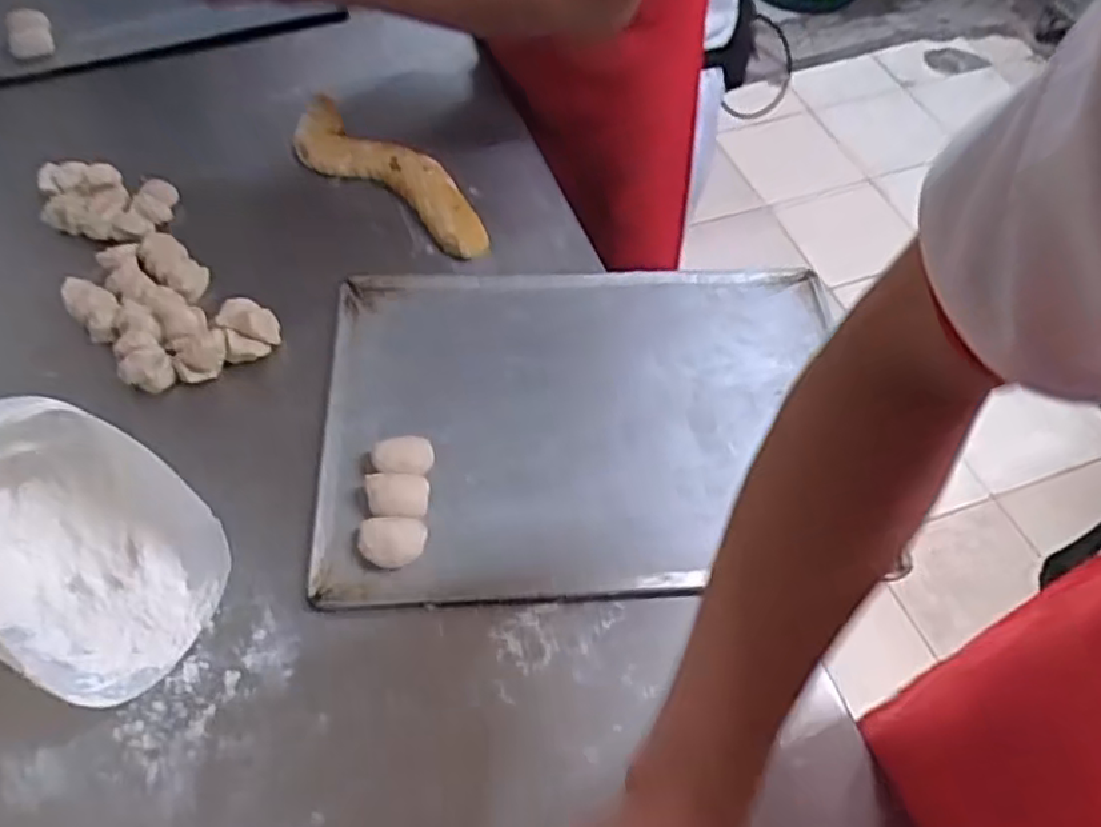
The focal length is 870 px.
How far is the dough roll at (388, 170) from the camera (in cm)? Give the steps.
Edge pixels: (298, 120), (489, 238)
True size ≈ 23.3 cm
Size in pixels = √((489 − 298)² + (238 − 120)²) = 225 px
Depth = focal length × true size / size in pixels = 870 × 23.3 / 225 = 90.1 cm
